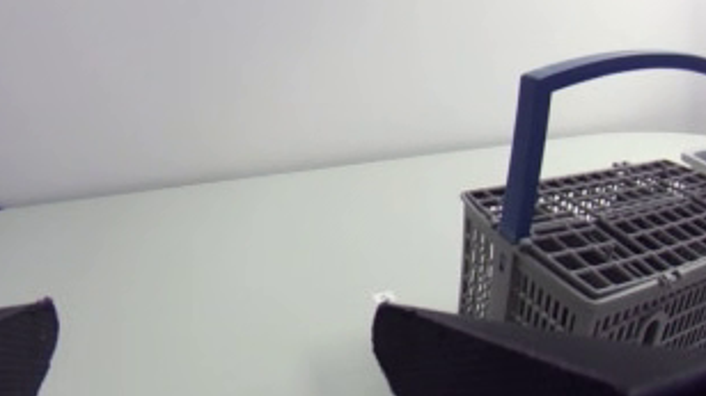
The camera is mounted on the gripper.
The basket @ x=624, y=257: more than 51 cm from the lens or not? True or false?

False

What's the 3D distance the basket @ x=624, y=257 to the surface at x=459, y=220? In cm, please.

About 33.9 cm

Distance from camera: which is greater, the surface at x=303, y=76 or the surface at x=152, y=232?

The surface at x=303, y=76

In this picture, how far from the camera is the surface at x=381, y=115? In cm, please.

About 80.7 cm

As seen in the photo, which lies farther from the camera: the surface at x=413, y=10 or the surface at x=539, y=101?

The surface at x=413, y=10

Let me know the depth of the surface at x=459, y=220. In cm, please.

About 59.3 cm

